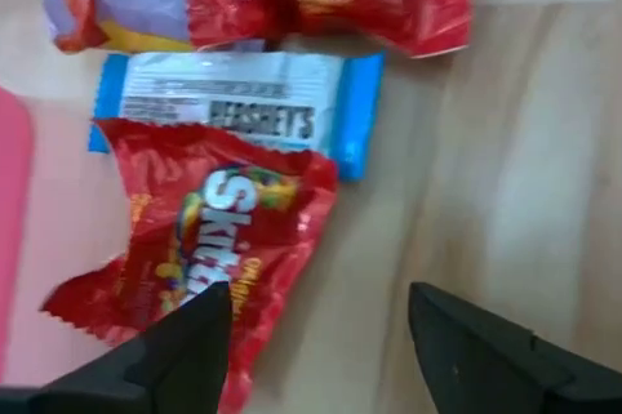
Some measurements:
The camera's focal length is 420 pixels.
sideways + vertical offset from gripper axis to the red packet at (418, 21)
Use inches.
1.0 inches right, 2.7 inches up.
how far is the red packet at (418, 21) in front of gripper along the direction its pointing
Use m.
0.022 meters.
